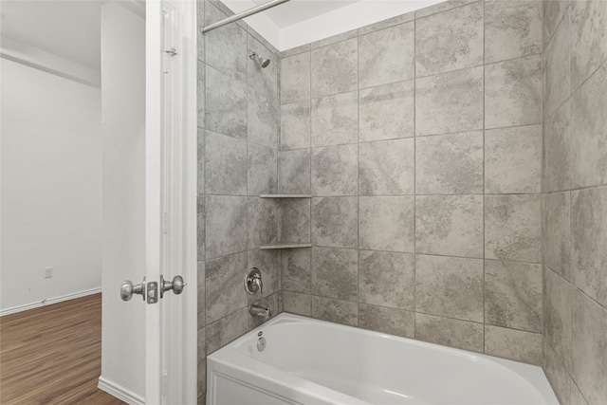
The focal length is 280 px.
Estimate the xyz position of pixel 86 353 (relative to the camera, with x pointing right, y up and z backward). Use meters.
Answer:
(-1.65, -1.15, -2.17)

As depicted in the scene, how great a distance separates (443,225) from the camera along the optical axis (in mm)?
1521

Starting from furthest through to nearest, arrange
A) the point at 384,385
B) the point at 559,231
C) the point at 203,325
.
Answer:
the point at 384,385 > the point at 203,325 > the point at 559,231

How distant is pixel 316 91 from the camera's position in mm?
1874

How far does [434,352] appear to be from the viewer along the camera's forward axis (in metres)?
1.52

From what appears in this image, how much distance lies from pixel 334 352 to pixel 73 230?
10.9 feet

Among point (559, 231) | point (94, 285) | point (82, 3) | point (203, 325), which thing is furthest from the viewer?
point (94, 285)

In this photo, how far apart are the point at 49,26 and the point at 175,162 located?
2.33m

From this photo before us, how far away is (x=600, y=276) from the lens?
0.77m

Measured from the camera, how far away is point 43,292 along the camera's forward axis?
308 centimetres

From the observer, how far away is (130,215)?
5.31 ft

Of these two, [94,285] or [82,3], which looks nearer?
[82,3]

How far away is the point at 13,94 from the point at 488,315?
4430 mm

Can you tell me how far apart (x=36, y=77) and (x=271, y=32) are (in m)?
2.84

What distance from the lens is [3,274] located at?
2805 mm

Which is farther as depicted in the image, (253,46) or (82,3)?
(82,3)

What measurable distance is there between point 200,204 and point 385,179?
103 centimetres

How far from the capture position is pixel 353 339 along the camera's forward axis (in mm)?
1711

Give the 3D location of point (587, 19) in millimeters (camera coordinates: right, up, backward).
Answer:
(829, 534, -830)

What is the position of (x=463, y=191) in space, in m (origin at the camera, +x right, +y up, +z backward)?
(0.83, 0.06, -1.47)

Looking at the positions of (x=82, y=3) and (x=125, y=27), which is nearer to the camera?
(x=125, y=27)

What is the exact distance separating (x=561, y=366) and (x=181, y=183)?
167cm

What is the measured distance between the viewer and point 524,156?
1.36 metres
